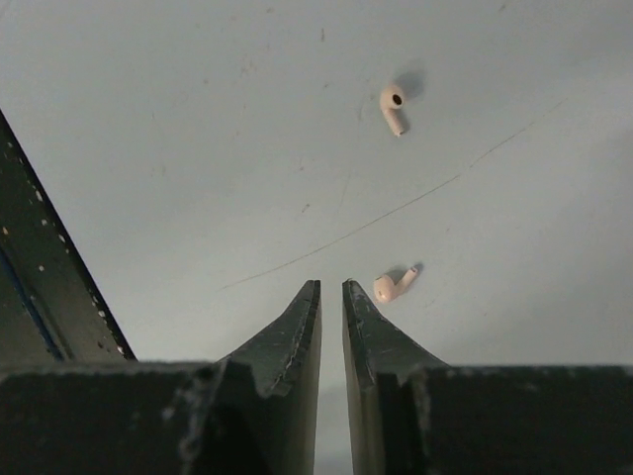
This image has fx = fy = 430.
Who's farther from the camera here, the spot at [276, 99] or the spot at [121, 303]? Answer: The spot at [121, 303].
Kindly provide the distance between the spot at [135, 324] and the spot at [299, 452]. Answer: 314 mm.
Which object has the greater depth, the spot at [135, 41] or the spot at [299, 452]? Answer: The spot at [135, 41].
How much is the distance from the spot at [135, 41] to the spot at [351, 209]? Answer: 188 mm.
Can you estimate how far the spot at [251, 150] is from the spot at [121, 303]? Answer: 163 mm.
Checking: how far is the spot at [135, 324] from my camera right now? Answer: 340 mm.
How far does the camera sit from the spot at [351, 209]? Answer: 285 mm.
